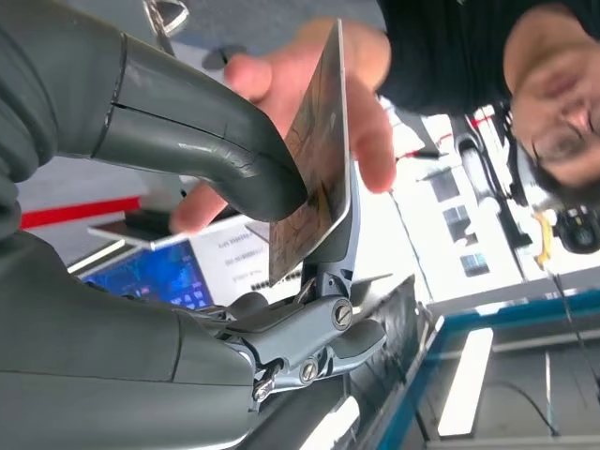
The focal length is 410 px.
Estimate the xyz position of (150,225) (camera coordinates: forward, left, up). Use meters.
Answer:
(1.249, 0.463, -0.002)

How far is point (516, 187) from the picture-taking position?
1858mm

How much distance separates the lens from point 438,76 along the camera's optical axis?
70.9cm

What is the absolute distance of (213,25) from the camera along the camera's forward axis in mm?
2282

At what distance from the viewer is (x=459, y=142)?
2.002 m

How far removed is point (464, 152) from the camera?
1976 mm

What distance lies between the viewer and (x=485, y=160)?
1.918m

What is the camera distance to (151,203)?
4.499ft

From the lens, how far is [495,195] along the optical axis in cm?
186.1

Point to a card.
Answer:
(314, 159)

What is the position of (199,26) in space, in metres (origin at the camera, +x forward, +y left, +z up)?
(2.227, 0.556, 1.095)
